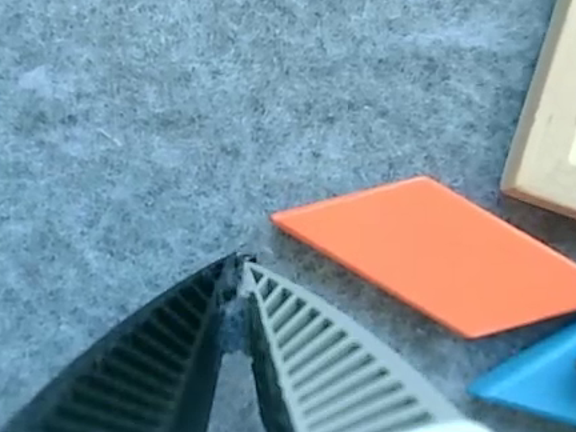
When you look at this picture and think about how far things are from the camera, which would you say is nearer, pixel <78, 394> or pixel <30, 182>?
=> pixel <78, 394>
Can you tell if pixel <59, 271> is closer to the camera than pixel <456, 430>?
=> nope
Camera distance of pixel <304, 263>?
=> roughly 133 millimetres
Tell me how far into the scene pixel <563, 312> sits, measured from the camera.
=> roughly 126 millimetres
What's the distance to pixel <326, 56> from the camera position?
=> roughly 134 millimetres
